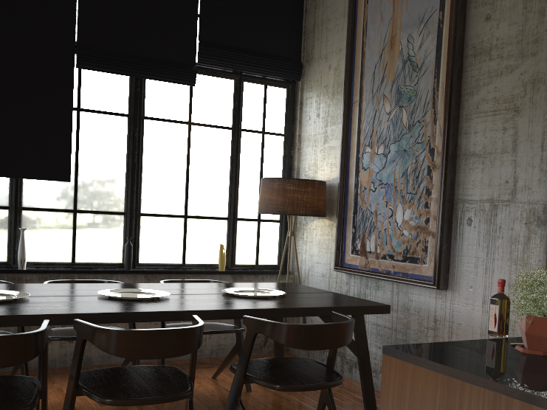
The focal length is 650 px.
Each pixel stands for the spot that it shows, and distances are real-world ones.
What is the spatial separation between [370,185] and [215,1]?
2.76m

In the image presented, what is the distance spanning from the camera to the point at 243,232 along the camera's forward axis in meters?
7.71

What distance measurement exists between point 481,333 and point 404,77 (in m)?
2.47

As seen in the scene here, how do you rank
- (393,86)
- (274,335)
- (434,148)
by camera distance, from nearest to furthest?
(274,335) → (434,148) → (393,86)

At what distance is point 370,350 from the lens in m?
6.43

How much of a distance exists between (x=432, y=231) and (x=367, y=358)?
1.31 m

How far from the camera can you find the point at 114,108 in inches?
276

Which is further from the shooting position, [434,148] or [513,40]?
[434,148]

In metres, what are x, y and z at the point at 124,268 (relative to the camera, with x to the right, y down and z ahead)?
(-1.57, 0.68, 6.96)

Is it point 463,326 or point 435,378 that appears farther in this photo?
point 463,326

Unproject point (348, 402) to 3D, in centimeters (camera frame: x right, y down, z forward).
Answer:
(68, 179, 578)

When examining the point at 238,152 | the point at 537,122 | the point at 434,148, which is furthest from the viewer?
the point at 238,152

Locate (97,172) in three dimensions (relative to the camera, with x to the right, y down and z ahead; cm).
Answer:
(-183, -33, 694)

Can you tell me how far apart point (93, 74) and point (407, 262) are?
3718 millimetres

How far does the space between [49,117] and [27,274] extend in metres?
1.56

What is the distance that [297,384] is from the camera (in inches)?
164

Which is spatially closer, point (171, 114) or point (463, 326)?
point (463, 326)

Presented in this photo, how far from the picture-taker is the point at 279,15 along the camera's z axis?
25.6ft

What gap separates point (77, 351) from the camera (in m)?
3.79

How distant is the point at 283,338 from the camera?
13.3 ft

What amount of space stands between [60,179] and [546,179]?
458 centimetres

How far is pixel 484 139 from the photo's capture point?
207 inches

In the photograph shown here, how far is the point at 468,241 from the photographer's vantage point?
17.5ft
